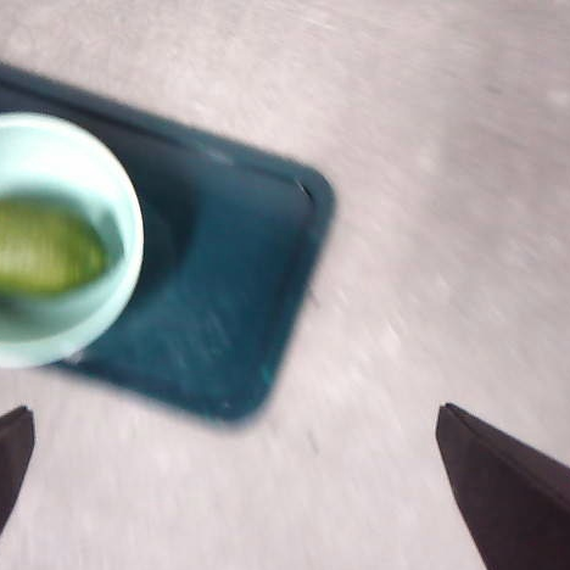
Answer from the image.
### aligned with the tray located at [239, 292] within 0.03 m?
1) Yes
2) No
2

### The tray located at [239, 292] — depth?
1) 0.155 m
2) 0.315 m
2

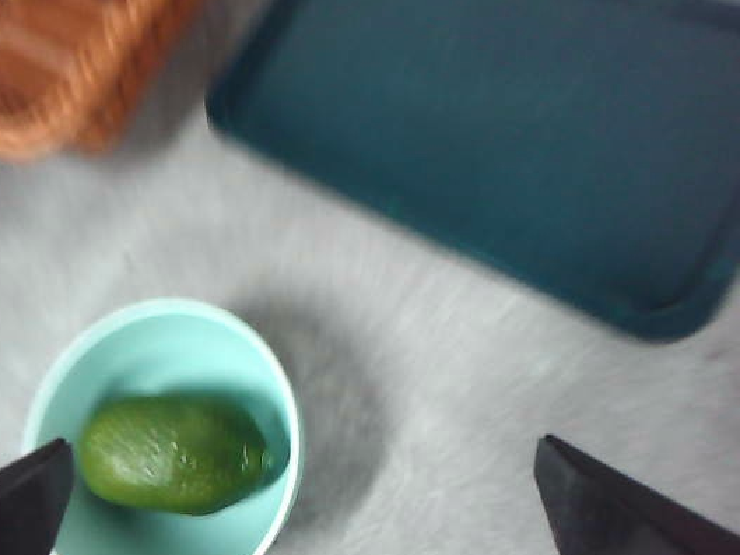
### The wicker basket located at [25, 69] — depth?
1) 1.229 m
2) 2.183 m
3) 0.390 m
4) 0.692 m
3

